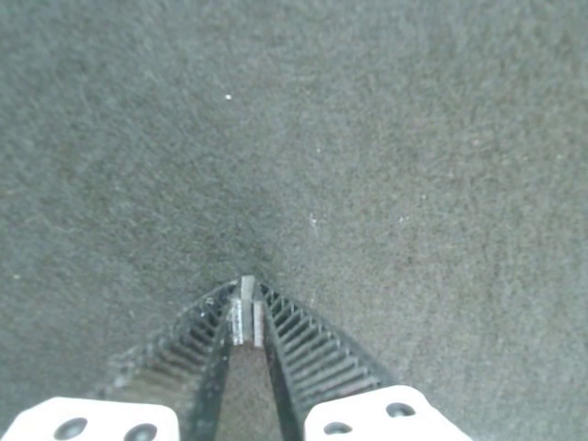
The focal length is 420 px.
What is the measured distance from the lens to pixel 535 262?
157mm

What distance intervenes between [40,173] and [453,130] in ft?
0.469

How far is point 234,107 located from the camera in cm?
14.3

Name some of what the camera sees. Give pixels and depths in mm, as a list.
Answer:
- black cloth (367,138): 147 mm

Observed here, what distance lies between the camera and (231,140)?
14.5 cm

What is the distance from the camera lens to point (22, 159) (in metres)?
0.142

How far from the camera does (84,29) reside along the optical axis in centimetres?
13.6

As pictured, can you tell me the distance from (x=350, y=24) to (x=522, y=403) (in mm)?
160

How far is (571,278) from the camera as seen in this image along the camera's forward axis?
0.520 ft

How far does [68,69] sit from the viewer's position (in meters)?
0.138

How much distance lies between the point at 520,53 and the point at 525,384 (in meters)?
0.126

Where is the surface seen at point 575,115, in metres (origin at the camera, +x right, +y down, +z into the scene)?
(0.102, -0.035, 0.147)

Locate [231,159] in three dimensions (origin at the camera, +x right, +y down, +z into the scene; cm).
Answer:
(-1.8, -1.9, 14.7)

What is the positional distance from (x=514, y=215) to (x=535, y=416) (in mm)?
85

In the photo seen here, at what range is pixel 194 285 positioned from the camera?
0.151 meters
